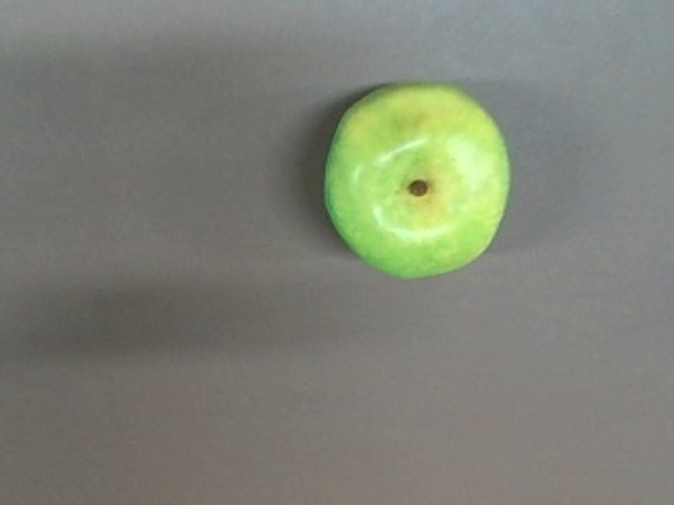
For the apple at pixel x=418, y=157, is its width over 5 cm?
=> Yep
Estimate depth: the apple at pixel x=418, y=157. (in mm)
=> 313 mm.
